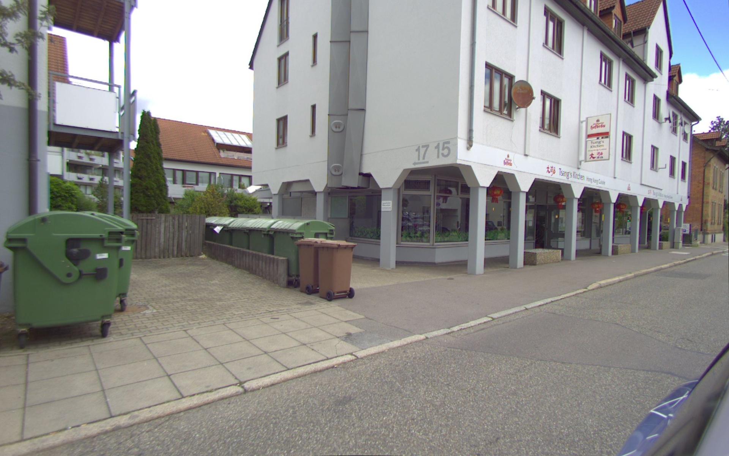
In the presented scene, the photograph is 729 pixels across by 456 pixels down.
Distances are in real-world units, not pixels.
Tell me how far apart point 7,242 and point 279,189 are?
14.0m

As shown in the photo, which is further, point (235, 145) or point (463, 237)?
point (235, 145)

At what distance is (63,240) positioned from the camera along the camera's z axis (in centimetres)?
405

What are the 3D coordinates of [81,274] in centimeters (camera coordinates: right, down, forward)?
(-310, 54, 419)

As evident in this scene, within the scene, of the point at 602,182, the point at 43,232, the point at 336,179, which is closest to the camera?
the point at 43,232

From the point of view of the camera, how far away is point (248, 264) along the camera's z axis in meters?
9.44

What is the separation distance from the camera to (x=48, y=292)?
405cm

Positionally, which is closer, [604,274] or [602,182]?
[604,274]

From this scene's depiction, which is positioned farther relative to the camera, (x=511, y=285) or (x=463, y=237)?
(x=463, y=237)

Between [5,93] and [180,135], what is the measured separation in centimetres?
3299

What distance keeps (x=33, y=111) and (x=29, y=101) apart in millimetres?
171

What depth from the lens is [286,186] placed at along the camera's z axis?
696 inches

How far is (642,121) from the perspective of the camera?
19685 millimetres

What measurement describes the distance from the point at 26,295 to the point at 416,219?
14740mm

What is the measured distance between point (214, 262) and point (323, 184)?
18.0ft

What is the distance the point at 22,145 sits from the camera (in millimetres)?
5308

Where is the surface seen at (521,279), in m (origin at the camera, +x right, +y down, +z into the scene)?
(4.23, 1.40, 9.84)

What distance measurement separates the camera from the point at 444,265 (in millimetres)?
12529

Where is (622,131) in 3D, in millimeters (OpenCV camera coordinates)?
(12417, -4167, 17794)

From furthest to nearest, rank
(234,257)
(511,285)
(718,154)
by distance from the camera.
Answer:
(718,154), (234,257), (511,285)

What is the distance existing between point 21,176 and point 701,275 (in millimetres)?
17010

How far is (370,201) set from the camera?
1793 centimetres

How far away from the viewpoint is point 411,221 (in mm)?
17225
